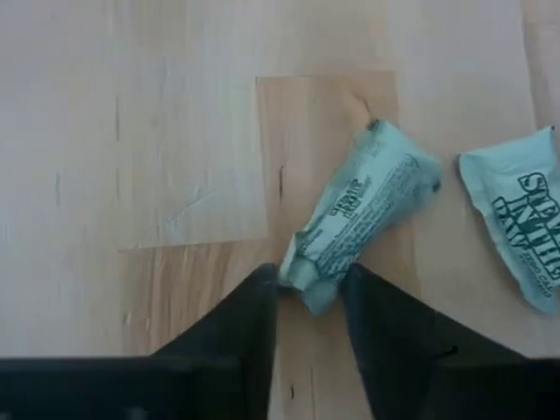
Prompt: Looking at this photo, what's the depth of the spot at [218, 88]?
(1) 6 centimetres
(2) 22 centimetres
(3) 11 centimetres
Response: (3) 11 centimetres

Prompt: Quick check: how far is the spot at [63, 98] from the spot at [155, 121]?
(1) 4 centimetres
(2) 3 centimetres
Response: (2) 3 centimetres

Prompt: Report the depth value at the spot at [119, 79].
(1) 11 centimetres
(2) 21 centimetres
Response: (1) 11 centimetres

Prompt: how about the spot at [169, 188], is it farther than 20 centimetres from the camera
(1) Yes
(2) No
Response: (2) No

